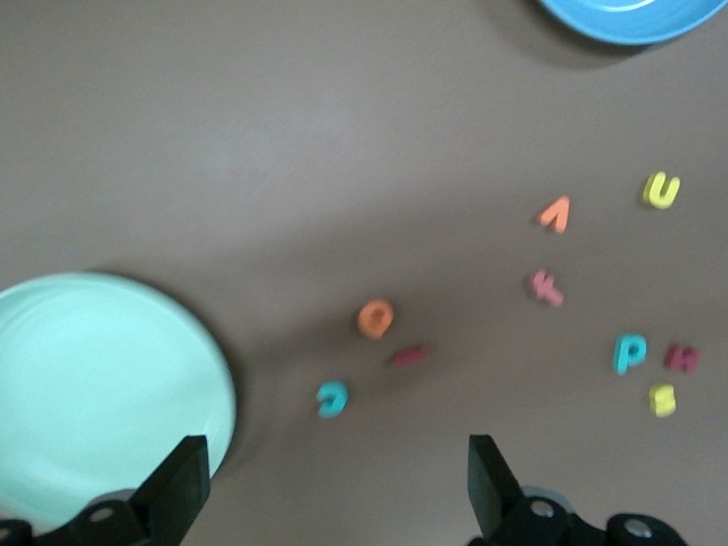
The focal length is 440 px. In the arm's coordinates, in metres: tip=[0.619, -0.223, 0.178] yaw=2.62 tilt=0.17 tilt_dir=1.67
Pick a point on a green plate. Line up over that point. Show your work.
Green plate: at (112, 374)
Going straight down, the gripper lands at: (330, 304)
Error right in the picture ~ -0.165 m
Error up in the picture ~ -0.043 m
Picture right, in the arm's axes = (cos(yaw), sin(yaw)) = (cos(2.62), sin(2.62)) = (-0.867, 0.498)
Picture up, in the arm's axes = (-sin(yaw), cos(yaw)) = (-0.498, -0.867)
Move = error right * picture right + error up * picture up = -0.165 * (-0.867, 0.498) + (-0.043) * (-0.498, -0.867) = (0.164, -0.045) m
Target = tip + move = (0.619, -0.223) + (0.164, -0.045) = (0.783, -0.268) m
Length of the move = sqrt(0.164**2 + (-0.045)**2) = 0.170 m
Already lined up (within 0.02 m)? 0.170 >= 0.02, so no
